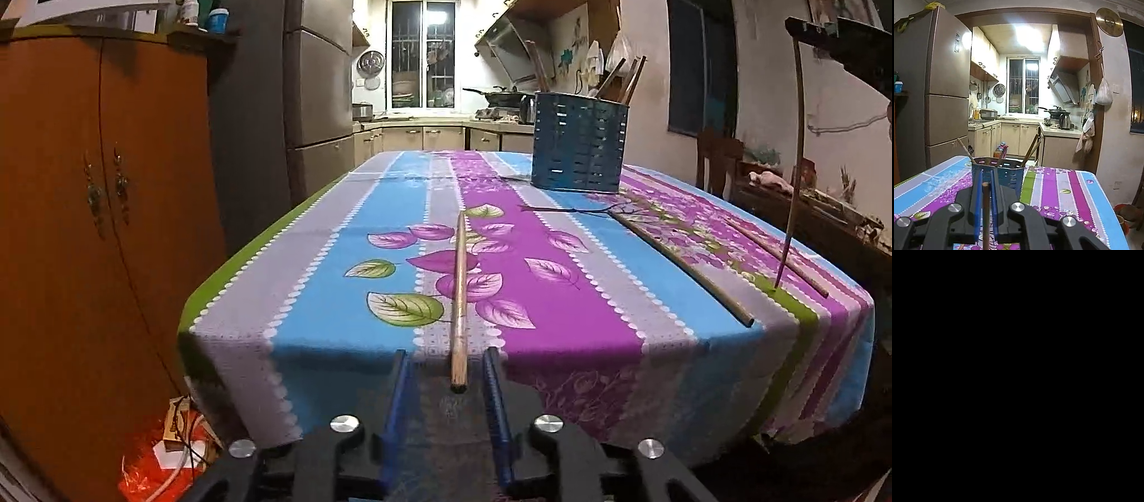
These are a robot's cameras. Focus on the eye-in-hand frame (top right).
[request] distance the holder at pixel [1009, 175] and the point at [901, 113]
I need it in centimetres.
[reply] 103.9 centimetres
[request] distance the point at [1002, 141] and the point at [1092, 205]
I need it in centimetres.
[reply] 296.4 centimetres
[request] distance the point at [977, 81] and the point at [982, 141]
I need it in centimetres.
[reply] 161.8 centimetres
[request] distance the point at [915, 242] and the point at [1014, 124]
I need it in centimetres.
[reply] 329.4 centimetres
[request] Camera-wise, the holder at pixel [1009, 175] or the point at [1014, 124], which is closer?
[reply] the holder at pixel [1009, 175]
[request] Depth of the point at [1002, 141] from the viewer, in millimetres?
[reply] 3374 millimetres
